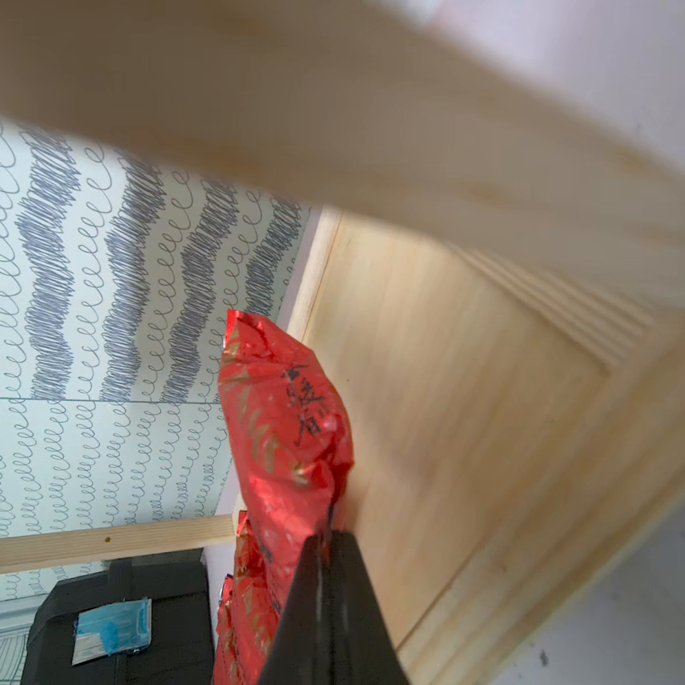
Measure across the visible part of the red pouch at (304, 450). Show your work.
Physical size ≈ 3.5 cm
Endpoints: (235, 466), (351, 440)
Size in pixels = √((351 − 235)² + (466 − 440)²) = 119 px
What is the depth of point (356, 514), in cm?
16.3
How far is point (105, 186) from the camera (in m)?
0.277
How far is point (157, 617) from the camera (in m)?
0.430
